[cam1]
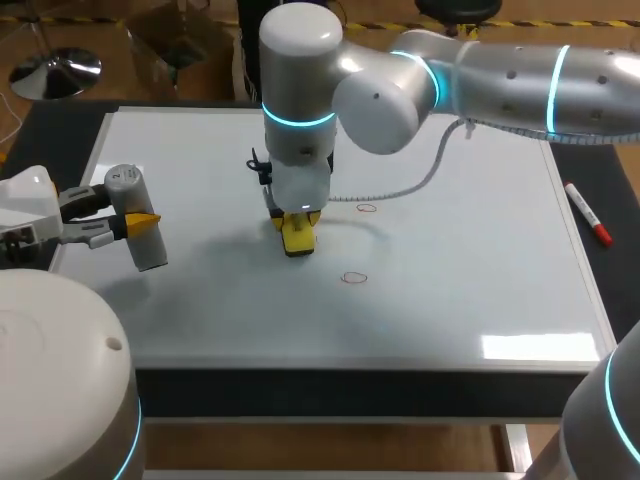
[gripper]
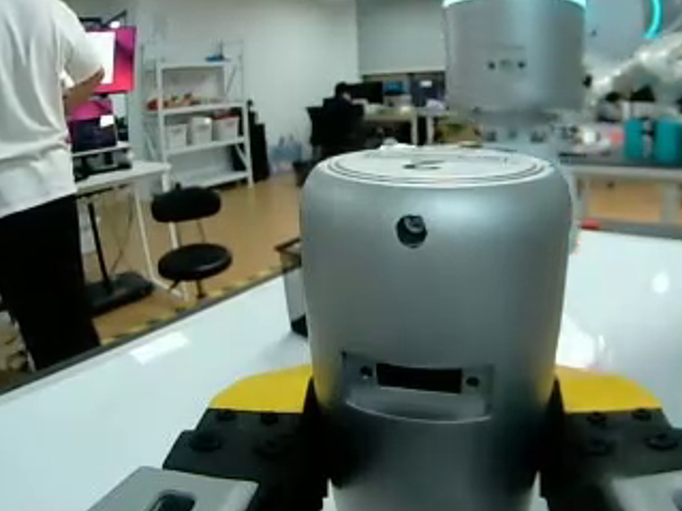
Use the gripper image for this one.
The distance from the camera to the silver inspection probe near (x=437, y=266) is 0.2 feet.
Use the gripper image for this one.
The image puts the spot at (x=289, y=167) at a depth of 19.5 feet.
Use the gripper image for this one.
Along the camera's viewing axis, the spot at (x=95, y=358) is 1.5 feet out.
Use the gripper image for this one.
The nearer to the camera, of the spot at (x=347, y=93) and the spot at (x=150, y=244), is the spot at (x=150, y=244).
